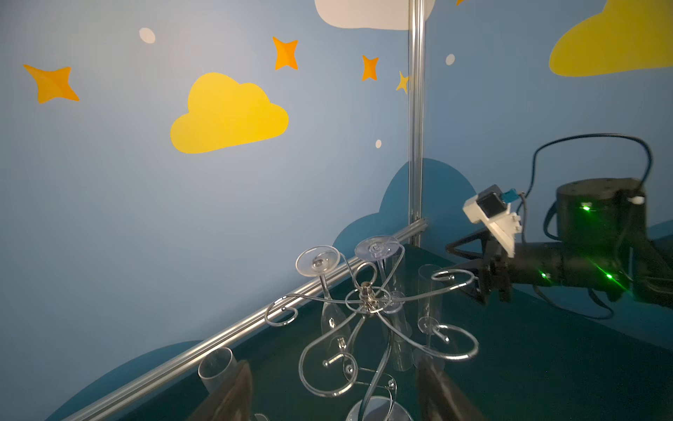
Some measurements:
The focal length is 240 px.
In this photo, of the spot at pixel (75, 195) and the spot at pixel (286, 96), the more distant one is the spot at pixel (286, 96).
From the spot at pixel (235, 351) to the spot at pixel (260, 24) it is 73 centimeters.
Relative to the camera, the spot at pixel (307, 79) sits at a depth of 57 centimeters.
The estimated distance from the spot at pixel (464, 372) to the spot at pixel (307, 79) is 72 centimeters.
